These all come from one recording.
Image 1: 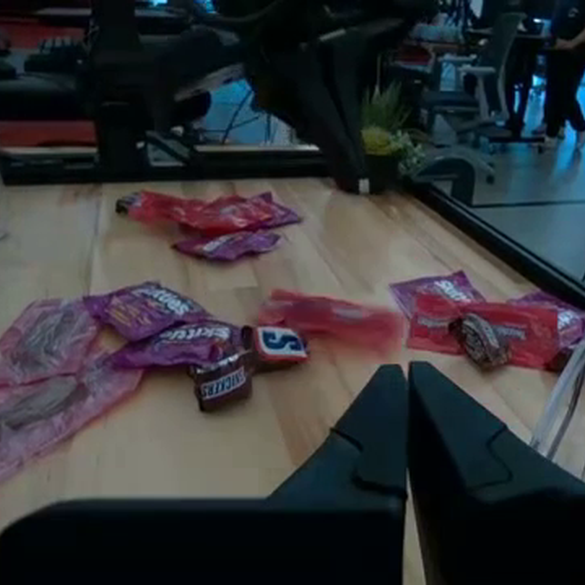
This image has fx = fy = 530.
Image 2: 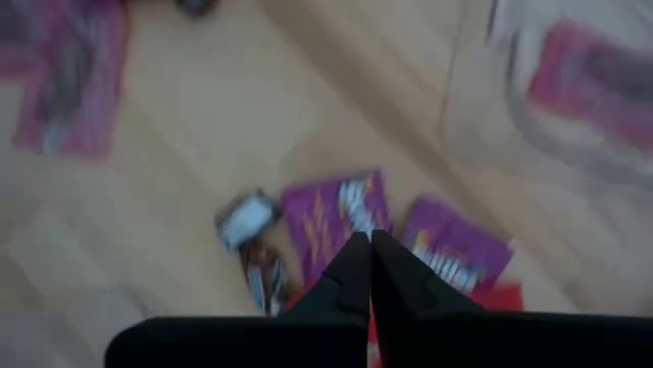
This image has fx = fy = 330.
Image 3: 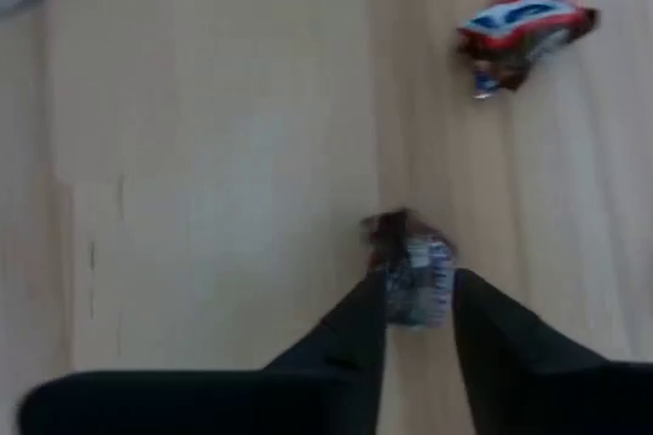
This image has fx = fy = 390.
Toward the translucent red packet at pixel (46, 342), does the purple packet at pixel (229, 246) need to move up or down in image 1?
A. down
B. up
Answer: A
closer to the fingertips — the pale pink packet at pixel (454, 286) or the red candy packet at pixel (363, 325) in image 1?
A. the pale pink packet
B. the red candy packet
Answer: B
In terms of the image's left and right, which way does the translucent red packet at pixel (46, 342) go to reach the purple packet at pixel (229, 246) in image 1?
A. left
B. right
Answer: B
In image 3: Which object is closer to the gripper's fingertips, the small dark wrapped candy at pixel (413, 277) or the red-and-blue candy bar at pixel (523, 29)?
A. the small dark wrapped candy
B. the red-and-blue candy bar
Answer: A
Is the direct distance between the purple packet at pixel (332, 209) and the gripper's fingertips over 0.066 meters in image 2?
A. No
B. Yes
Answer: B
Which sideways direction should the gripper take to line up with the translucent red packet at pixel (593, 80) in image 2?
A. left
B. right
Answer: B
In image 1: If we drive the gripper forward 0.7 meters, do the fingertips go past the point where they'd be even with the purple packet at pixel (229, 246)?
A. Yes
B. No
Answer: A
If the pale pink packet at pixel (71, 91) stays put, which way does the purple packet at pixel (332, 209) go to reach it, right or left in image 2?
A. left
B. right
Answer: A
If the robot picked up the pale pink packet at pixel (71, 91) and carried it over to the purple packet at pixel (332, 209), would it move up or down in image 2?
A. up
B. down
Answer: B
